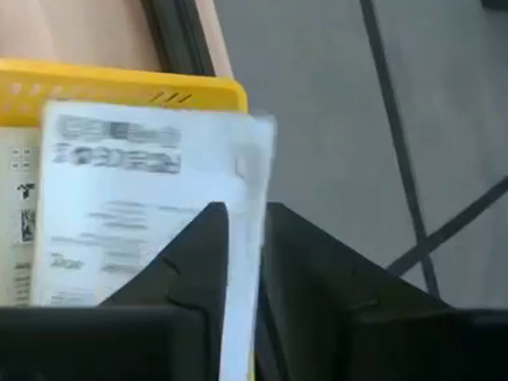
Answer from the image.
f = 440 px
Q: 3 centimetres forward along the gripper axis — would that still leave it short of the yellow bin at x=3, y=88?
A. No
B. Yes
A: B
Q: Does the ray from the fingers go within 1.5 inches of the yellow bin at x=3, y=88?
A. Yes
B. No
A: B
